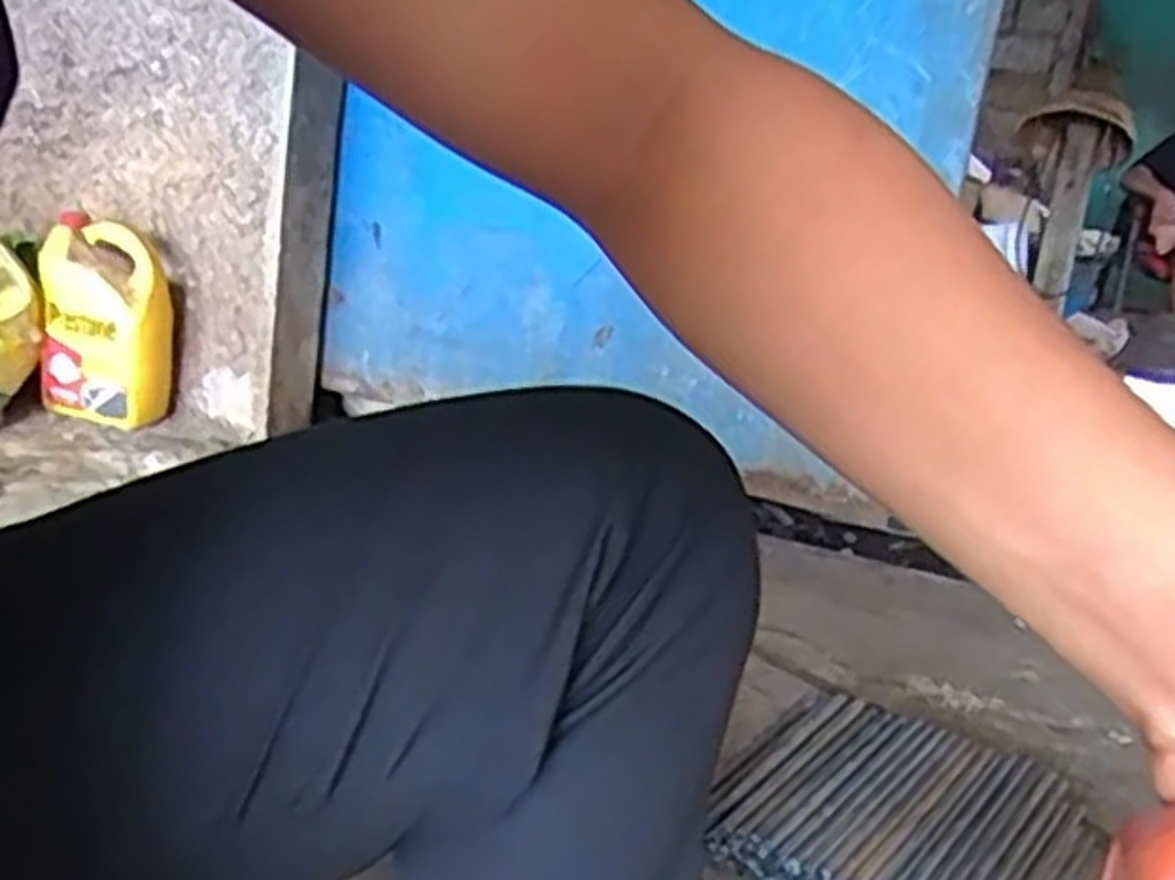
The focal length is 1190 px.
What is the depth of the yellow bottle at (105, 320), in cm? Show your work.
Opposite edges: (105, 220), (105, 426)
Actual span ≈ 30.4 cm
Span in pixels = 426 - 220 = 206 px
Distance = focal length × actual span / span in pixels = 1190 × 30.4 / 206 = 175.6 cm
